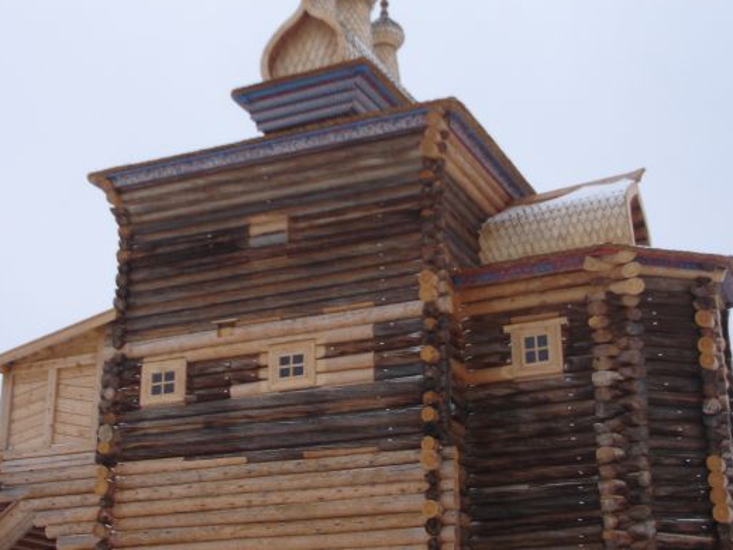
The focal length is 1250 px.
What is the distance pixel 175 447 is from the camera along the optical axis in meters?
20.3

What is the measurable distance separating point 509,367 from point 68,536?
820cm

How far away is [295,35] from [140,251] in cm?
539

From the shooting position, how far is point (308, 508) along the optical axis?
62.1 feet

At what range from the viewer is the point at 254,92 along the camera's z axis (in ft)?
75.1

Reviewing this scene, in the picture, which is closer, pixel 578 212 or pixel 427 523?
pixel 427 523

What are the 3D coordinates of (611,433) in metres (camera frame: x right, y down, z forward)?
(3.55, 2.30, 18.41)

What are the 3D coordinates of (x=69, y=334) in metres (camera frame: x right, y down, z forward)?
(-5.32, 1.08, 22.20)

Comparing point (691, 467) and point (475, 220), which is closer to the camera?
point (691, 467)

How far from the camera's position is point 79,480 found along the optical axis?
70.8 ft

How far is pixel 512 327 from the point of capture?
19728mm

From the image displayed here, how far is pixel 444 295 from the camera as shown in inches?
755

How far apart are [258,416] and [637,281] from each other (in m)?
6.21

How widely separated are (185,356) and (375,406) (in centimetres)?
364

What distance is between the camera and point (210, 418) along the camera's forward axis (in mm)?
20123

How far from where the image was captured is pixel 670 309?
19222 millimetres

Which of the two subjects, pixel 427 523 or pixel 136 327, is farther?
pixel 136 327

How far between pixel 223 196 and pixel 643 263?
7020 millimetres

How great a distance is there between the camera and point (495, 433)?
19416 mm

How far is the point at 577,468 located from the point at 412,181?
5083 mm

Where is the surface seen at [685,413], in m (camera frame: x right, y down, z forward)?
(4.72, 2.05, 18.77)
